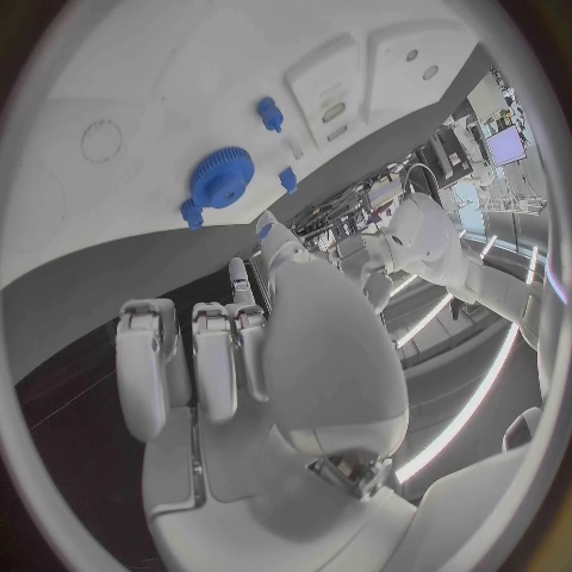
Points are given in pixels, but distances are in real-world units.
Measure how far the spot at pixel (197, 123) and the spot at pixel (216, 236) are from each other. Close to 216 millimeters.
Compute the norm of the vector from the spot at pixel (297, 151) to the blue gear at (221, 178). Approximately 77 millimeters.
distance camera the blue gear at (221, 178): Depth: 115 millimeters.
